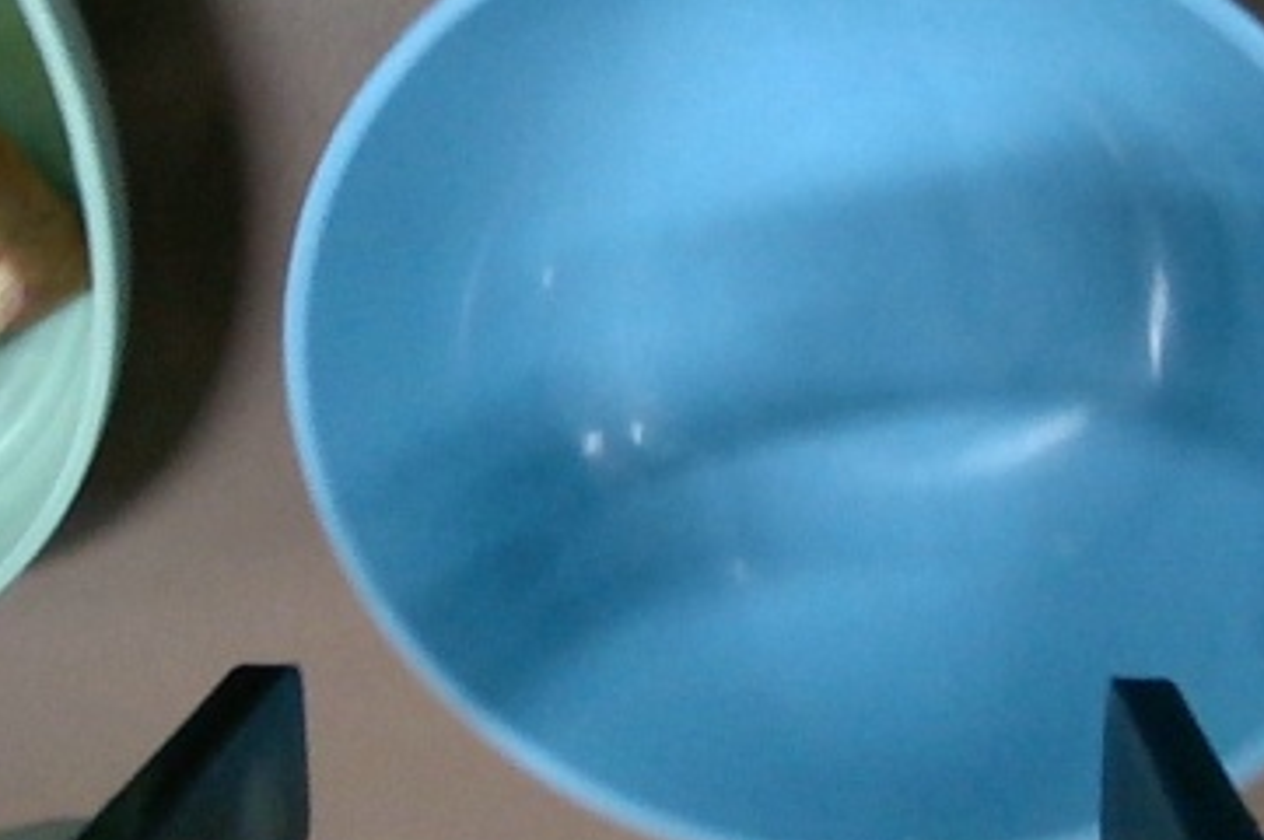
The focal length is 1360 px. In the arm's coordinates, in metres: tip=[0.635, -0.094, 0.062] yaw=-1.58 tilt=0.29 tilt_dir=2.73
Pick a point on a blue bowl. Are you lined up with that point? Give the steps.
Blue bowl: at (866, 365)
Going straight down, the gripper lands at: (760, 530)
Offset right in the image: about 0.016 m
Offset up in the image: about 0.023 m
Image right, in the arm's axes = (cos(yaw), sin(yaw)) = (cos(-1.58), sin(-1.58)) = (-0.009, -1.000)
Image up, in the arm's axes = (-sin(yaw), cos(yaw)) = (1.000, -0.009)
Move = offset right * image right + offset up * image up = 0.016 * (-0.009, -1.000) + 0.023 * (1.000, -0.009) = (0.023, -0.016) m
New position = tip + move = (0.635, -0.094) + (0.023, -0.016) = (0.658, -0.110) m
Distance to move = sqrt(0.023^2 + (-0.016)^2) = 0.028 m
Lined up (within 0.02 m)? 0.028 >= 0.02, so no
